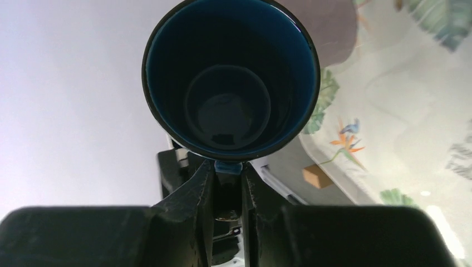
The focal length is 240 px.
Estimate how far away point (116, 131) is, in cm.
69.4
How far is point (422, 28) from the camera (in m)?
0.184
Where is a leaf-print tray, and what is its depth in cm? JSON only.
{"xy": [386, 136], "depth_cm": 25.2}
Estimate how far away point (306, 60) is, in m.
0.128
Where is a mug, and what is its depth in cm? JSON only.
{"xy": [231, 65], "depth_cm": 16.4}
